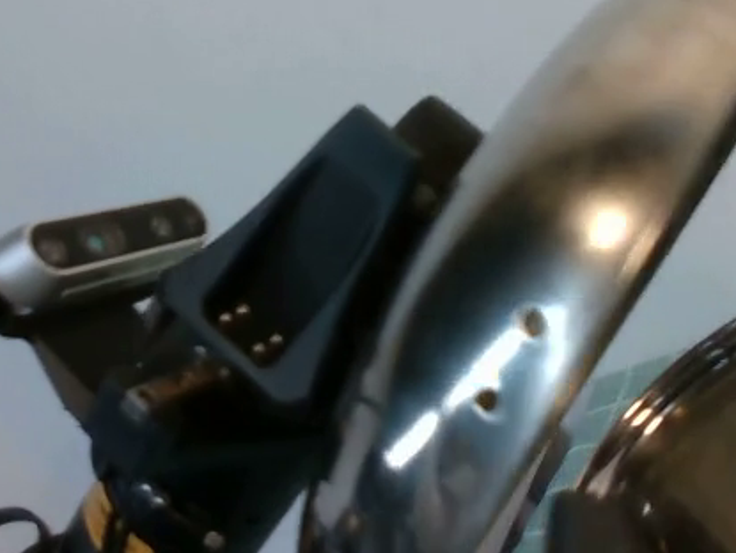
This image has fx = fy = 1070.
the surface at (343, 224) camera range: 278 millimetres.
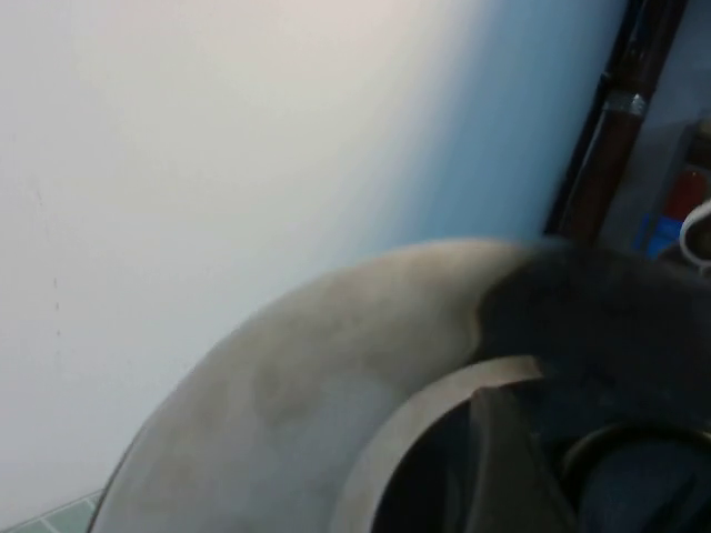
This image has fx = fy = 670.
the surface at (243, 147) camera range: 707 millimetres.
